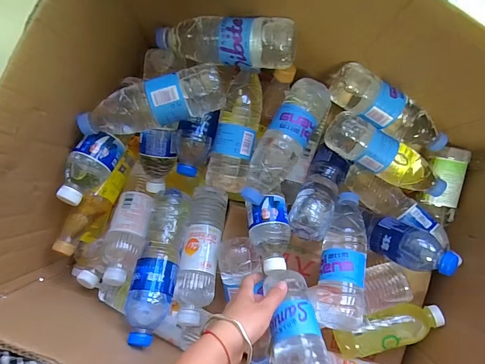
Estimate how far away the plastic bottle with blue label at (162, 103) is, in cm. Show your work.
Edge pixels: (77, 125), (228, 82)
True size ≈ 22.6 cm
Apparent size = sqrt((228 - 77)^2 + (125 - 82)^2) = 157 px
Focal length ≈ 320 px
Depth = focal length * true size / apparent size = 320 * 22.6 / 157 = 46.1 cm
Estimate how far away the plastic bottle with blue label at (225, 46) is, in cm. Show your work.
Edge pixels: (156, 42), (295, 42)
True size ≈ 20.3 cm
Apparent size = 295 - 156 = 139 px
Depth = focal length * true size / apparent size = 320 * 20.3 / 139 = 46.7 cm
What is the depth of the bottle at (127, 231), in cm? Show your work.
Edge pixels: (145, 172), (104, 284)
True size ≈ 19.6 cm
Apparent size = sqrt((145 - 104)^2 + (284 - 172)^2) = 119 px
Depth = focal length * true size / apparent size = 320 * 19.6 / 119 = 52.7 cm
